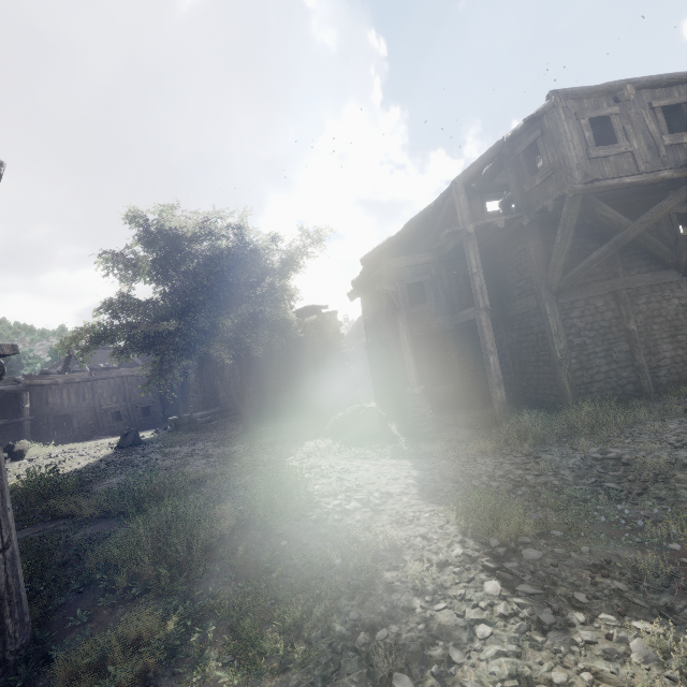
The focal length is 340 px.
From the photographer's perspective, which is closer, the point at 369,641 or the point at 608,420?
the point at 369,641

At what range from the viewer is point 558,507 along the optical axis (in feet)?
18.1

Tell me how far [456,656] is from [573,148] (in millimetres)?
12009

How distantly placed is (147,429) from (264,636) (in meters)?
30.1

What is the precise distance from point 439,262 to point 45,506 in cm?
1436

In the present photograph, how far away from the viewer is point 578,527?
5.02m

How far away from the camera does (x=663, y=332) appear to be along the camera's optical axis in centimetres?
1164

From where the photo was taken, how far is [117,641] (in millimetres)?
3902

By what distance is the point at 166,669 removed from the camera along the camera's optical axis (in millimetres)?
3674

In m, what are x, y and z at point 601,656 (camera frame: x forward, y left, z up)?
(2.99, -2.25, -2.73)

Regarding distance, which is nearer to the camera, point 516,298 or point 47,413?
point 516,298

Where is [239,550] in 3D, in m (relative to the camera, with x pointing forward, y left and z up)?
(5.23, 1.58, -3.15)

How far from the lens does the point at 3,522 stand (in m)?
3.99

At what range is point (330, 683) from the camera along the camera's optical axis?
321 centimetres

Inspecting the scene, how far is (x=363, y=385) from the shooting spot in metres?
36.3

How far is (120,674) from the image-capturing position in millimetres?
3422

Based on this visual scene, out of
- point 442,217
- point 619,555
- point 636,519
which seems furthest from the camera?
point 442,217

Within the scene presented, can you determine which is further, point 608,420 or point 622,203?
point 622,203

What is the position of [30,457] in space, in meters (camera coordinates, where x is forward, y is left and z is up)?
(17.06, 15.54, -5.68)

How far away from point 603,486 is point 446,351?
12.5 metres

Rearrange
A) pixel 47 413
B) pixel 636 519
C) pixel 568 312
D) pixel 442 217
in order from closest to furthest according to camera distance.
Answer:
pixel 636 519
pixel 568 312
pixel 442 217
pixel 47 413

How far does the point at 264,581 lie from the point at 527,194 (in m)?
13.1

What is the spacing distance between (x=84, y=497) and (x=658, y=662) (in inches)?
414
